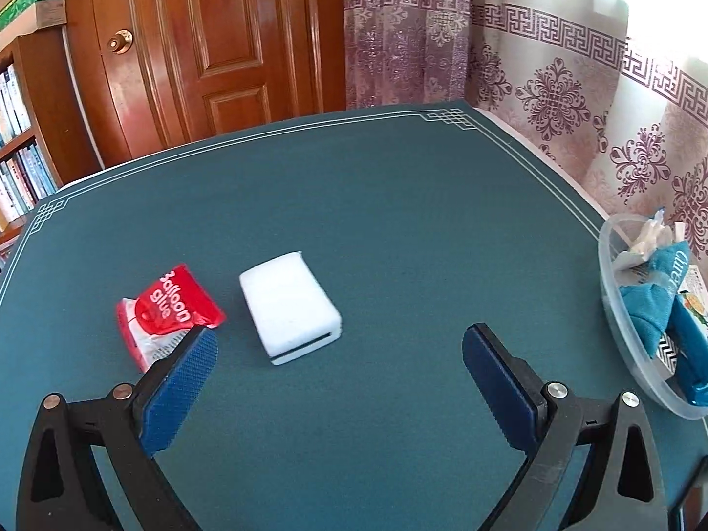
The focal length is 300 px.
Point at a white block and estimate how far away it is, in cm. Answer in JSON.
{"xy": [294, 318], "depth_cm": 16.3}
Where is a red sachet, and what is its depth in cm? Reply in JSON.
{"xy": [153, 322], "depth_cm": 16.3}
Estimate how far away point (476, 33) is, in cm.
44.3
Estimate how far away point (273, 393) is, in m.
0.158
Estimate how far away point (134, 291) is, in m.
0.208
